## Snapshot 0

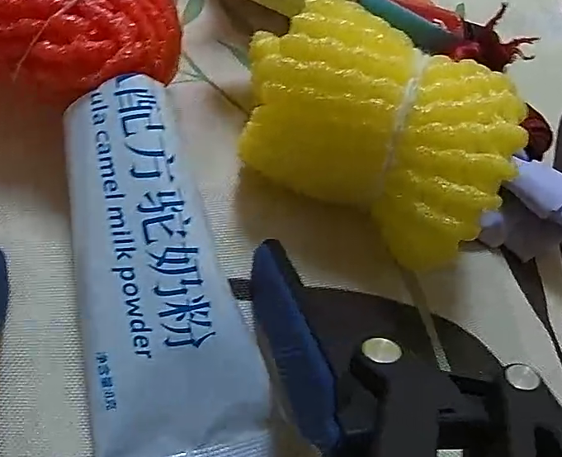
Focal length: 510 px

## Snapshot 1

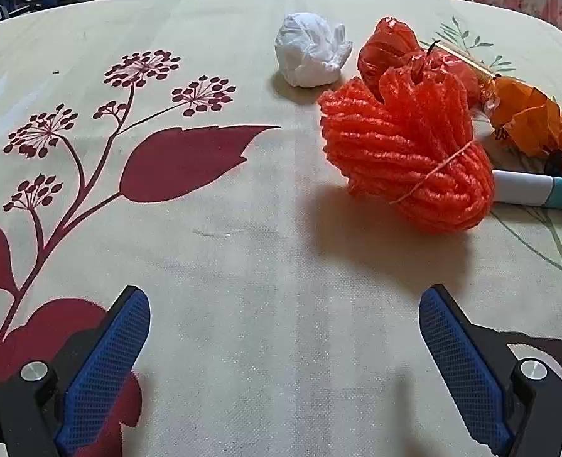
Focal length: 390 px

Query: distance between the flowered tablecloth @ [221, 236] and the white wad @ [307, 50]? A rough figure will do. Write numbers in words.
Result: One hundred sixteen millimetres
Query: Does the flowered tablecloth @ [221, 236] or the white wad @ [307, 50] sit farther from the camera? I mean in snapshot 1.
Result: The white wad
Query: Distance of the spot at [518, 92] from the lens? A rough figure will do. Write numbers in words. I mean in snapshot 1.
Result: One hundred fifty-eight millimetres
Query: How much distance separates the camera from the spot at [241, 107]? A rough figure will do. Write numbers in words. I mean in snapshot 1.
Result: Two hundred fourteen millimetres
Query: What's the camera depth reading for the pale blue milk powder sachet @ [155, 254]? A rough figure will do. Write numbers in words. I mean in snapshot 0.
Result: One hundred millimetres
